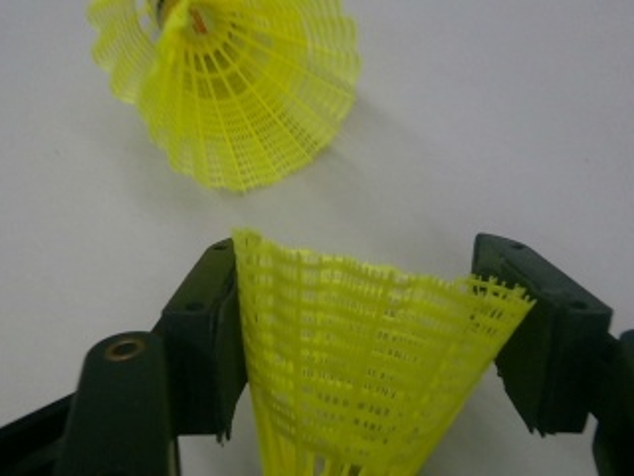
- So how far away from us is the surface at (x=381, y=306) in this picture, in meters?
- It's roughly 0.071 meters from the lens.
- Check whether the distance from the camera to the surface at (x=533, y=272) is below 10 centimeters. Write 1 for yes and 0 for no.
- 1
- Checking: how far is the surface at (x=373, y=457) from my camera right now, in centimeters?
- It's about 7.4 centimeters away.
